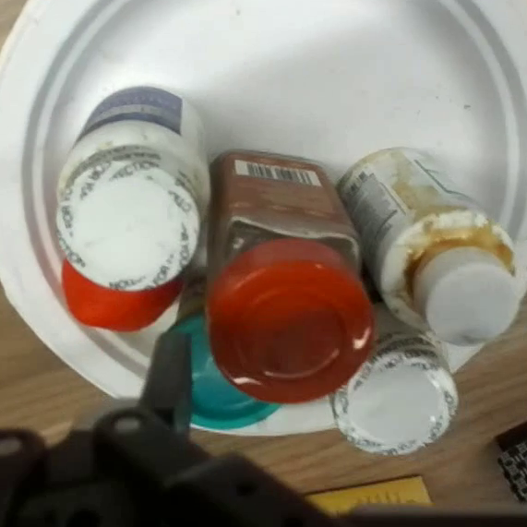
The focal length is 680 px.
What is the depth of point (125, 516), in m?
0.115
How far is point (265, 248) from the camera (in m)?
0.181
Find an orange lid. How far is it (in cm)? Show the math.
Pixel: (291, 325)
Endpoints: (208, 321), (372, 321)
Size in the image = 372 - 208 = 164 px
Actual size ≈ 4.3 cm
Distance from the camera = focal length × actual size / size in the image = 680 × 4.3 / 164 = 17.8 cm
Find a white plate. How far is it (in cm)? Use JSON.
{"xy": [348, 41], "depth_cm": 24.7}
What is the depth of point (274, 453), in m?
0.328
